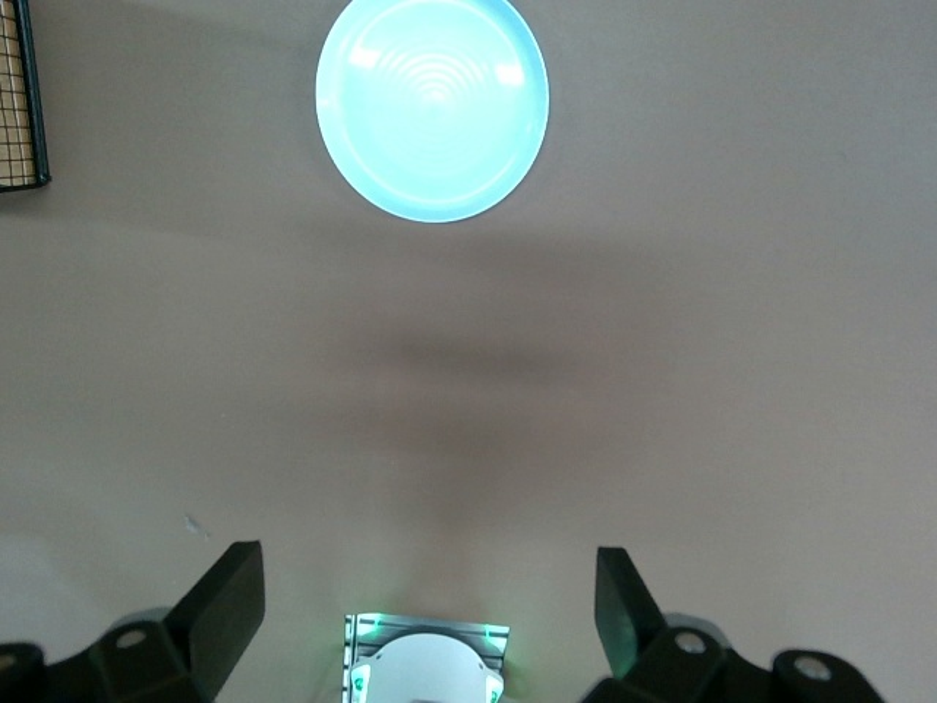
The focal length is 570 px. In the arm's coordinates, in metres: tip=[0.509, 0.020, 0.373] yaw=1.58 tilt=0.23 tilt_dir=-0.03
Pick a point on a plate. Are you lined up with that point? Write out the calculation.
Plate: pixel (434, 91)
Where the gripper would land: (459, 278)
Error right in the image: about -0.018 m
Error up in the image: about 0.156 m
Image right, in the arm's axes = (cos(yaw), sin(yaw)) = (cos(1.58), sin(1.58)) = (-0.009, 1.000)
Image up, in the arm's axes = (-sin(yaw), cos(yaw)) = (-1.000, -0.009)
Move = error right * image right + error up * image up = -0.018 * (-0.009, 1.000) + 0.156 * (-1.000, -0.009) = (-0.156, -0.019) m
New position = tip + move = (0.509, 0.020) + (-0.156, -0.019) = (0.353, 0.001) m
Length of the move = sqrt((-0.156)^2 + (-0.019)^2) = 0.157 m
Lined up (within 0.02 m)? 0.157 >= 0.02, so no
